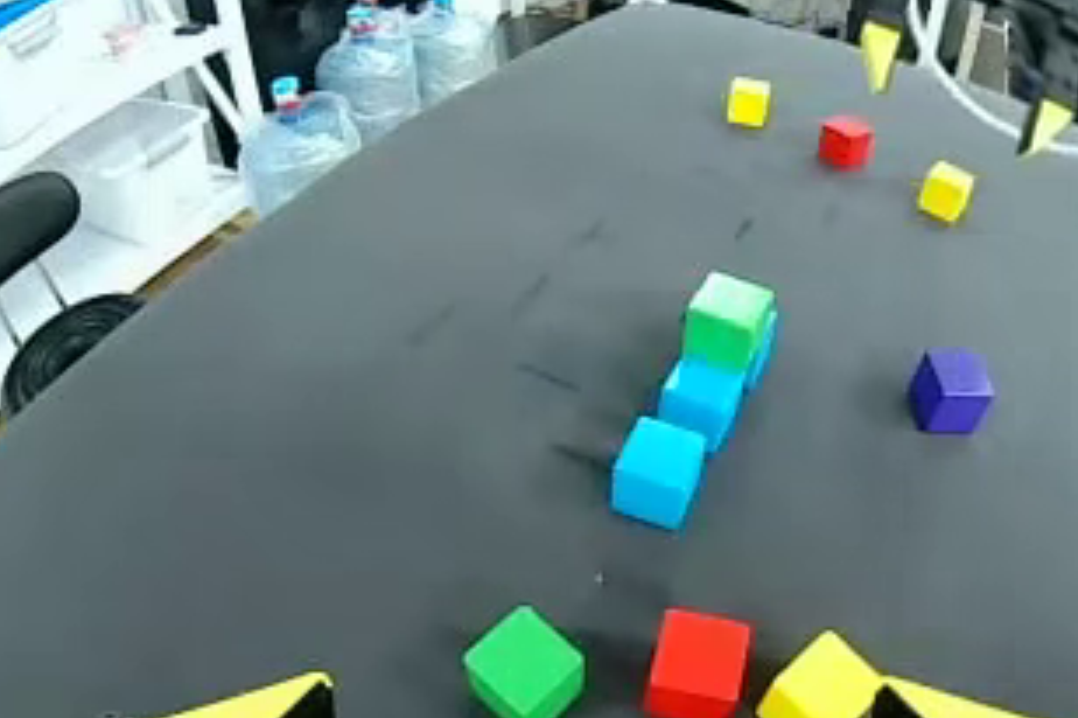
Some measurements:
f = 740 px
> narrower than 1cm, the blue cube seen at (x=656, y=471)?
no
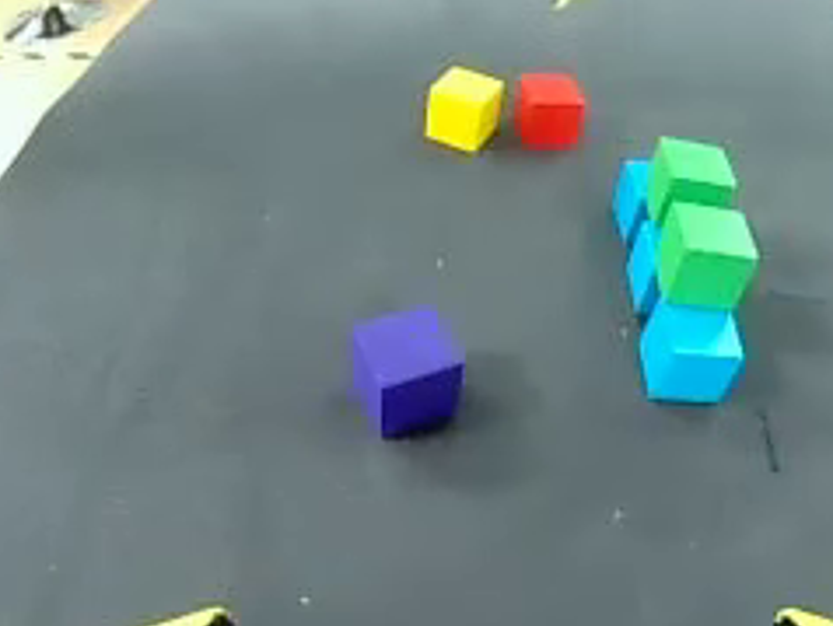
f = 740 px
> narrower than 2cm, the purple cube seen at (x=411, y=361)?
no
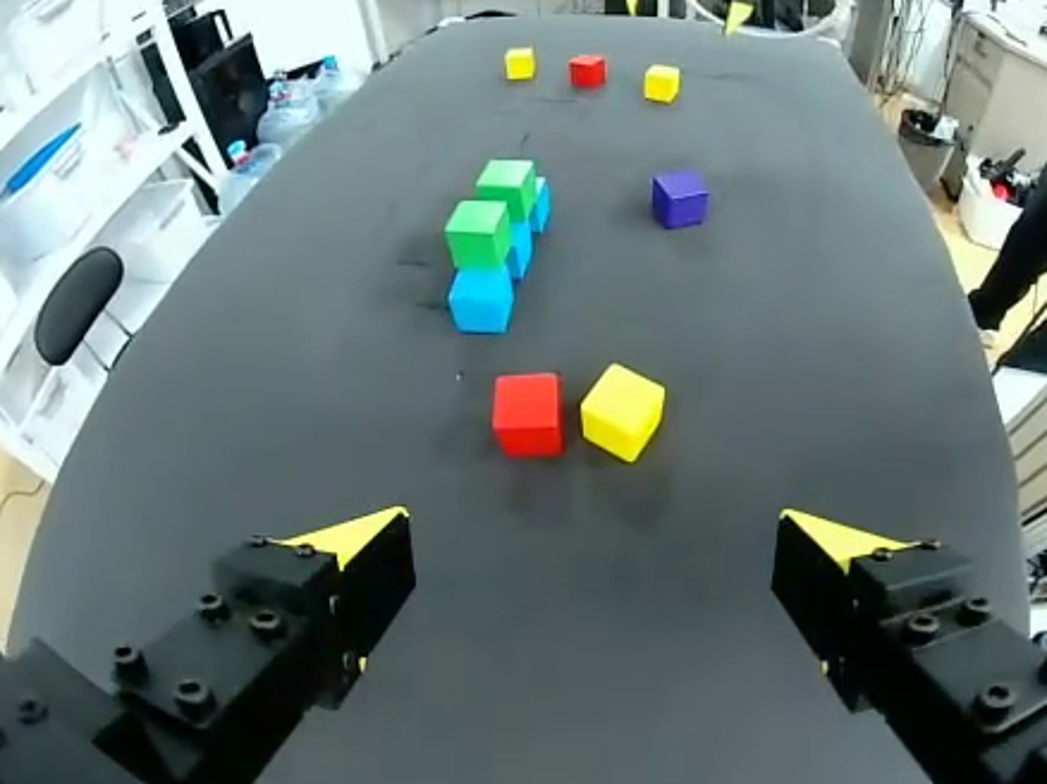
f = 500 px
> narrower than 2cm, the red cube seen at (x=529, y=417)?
no
